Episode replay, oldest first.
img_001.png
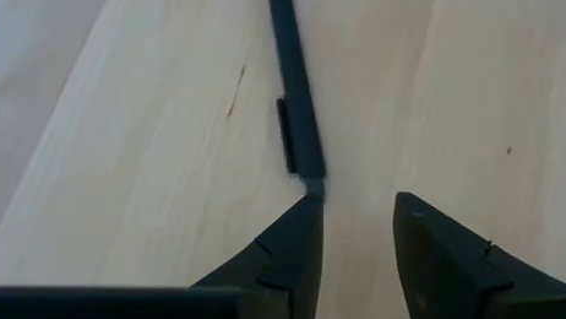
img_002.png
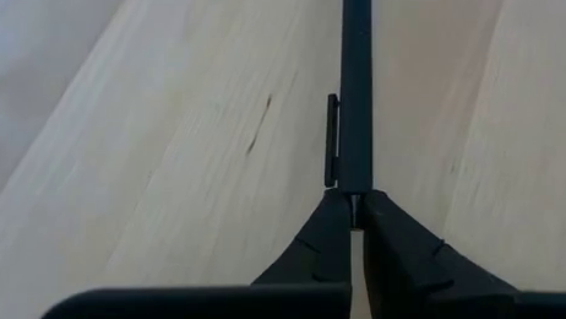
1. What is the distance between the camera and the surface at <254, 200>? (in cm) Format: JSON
{"result_cm": 12.8}
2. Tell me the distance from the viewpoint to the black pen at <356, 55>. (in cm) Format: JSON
{"result_cm": 12.9}
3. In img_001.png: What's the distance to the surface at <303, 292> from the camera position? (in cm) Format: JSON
{"result_cm": 7.3}
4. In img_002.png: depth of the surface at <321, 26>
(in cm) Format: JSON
{"result_cm": 14.6}
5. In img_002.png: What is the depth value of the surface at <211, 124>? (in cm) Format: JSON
{"result_cm": 13.9}
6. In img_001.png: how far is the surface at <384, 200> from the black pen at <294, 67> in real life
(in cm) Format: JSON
{"result_cm": 6.1}
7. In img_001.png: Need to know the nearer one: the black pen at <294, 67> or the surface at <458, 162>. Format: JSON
{"result": "surface at <458, 162>"}
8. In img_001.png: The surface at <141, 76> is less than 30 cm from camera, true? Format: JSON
{"result": true}
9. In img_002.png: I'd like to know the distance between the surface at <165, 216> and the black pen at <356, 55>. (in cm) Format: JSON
{"result_cm": 8.0}
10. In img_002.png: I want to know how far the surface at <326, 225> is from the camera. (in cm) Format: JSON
{"result_cm": 8.3}
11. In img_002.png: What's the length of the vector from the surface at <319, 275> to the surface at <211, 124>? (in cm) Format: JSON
{"result_cm": 8.7}
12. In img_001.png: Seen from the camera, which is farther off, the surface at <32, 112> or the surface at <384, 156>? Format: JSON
{"result": "surface at <32, 112>"}
